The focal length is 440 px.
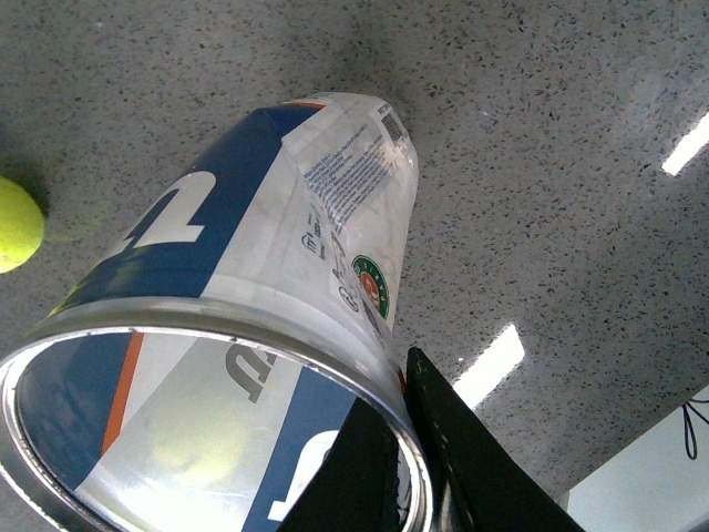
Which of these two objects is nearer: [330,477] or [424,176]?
[330,477]

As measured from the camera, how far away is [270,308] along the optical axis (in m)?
0.067

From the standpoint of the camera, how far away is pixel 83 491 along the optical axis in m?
0.092

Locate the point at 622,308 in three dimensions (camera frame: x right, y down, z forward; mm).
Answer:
(164, 22, 268)

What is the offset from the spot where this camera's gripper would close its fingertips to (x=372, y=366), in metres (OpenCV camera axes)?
(-0.006, -0.005, -0.026)

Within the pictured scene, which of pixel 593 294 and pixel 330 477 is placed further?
pixel 593 294

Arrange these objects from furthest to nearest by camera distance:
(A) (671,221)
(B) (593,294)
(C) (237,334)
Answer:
(B) (593,294) > (A) (671,221) > (C) (237,334)

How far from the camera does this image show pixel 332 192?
5.15 inches

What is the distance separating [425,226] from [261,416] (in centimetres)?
17.7

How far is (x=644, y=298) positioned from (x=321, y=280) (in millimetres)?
258

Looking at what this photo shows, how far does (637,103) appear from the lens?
22.5 centimetres

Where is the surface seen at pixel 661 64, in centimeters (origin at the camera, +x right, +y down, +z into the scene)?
(15.2, -10.3, 21.6)

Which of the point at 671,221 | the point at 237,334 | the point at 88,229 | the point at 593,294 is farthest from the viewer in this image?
the point at 88,229

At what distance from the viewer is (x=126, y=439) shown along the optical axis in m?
0.102

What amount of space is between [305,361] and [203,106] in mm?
243

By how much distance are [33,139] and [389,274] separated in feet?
0.941

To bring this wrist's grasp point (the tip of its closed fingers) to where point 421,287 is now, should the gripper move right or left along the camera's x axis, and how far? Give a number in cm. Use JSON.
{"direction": "right", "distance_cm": 3.5}

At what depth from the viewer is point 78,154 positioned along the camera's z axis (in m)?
0.292

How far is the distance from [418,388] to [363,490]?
0.025 meters

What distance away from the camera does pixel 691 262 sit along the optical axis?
0.823 ft

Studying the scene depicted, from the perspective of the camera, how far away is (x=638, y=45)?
21.5 cm

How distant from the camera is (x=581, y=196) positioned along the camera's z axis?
0.812 feet

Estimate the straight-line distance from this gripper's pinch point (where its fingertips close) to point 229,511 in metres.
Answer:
0.055

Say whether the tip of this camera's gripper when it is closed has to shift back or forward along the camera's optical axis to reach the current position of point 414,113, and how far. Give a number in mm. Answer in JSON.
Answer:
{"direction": "forward", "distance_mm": 144}

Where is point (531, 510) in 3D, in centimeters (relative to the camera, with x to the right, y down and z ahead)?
(2.3, 3.1, 5.8)

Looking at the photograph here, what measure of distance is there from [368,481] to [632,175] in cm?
24.5

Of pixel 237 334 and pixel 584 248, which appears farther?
pixel 584 248
